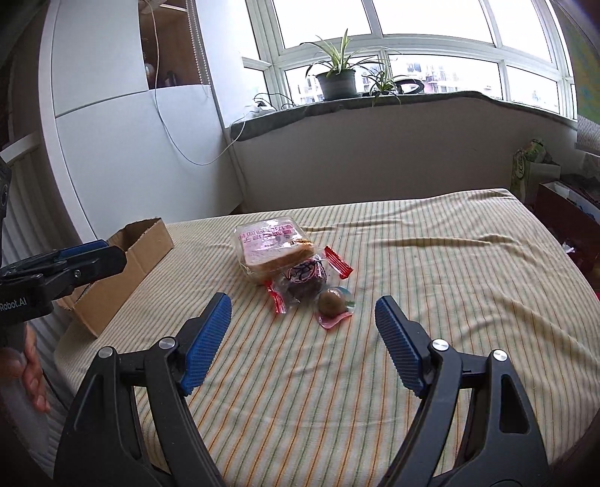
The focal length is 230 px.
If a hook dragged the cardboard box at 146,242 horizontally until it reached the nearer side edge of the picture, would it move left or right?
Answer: left
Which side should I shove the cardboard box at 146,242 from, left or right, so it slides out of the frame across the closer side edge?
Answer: right
